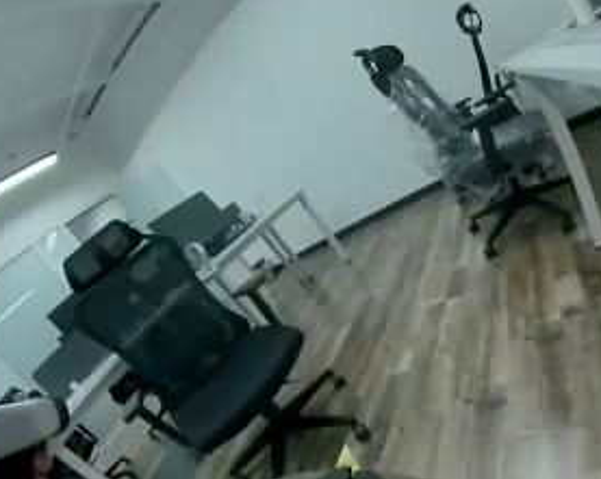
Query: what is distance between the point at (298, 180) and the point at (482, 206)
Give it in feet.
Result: roughly 6.4 feet
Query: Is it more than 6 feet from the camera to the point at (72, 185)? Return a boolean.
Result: true
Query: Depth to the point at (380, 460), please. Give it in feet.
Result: roughly 2.8 feet
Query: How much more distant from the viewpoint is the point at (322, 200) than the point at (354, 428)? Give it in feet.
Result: roughly 8.1 feet
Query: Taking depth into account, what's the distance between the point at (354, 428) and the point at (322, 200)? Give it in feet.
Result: roughly 8.8 feet
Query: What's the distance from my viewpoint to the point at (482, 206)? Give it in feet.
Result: roughly 6.5 feet
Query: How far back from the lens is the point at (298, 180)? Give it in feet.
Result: roughly 11.4 feet
